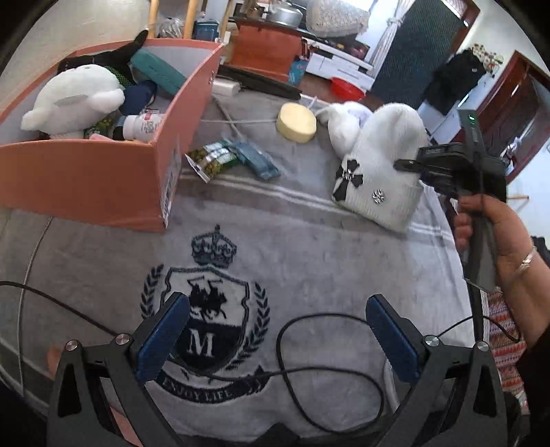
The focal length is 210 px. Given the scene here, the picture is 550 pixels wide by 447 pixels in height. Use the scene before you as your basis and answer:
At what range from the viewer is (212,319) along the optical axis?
192 mm

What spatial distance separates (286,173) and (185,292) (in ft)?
0.70

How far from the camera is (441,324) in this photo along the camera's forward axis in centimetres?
25.4

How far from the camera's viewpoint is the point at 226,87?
0.36 m

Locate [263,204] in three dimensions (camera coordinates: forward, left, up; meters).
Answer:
(0.270, 0.012, 0.036)

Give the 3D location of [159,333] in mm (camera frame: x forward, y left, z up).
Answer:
(72, 47, -41)

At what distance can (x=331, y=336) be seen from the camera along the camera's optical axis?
0.698 feet

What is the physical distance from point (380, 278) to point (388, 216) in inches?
3.88

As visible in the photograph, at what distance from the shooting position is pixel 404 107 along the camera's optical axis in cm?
23.6

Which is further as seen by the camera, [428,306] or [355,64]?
[355,64]

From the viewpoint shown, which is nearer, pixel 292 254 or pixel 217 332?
pixel 217 332

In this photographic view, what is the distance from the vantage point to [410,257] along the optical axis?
0.30m

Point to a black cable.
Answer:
[330,371]

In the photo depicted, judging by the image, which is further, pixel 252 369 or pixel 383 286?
pixel 383 286

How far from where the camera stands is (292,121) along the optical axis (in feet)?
1.12

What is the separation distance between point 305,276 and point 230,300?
8.9cm

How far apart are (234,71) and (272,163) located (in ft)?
0.81

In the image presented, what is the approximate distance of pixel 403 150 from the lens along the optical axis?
260 millimetres
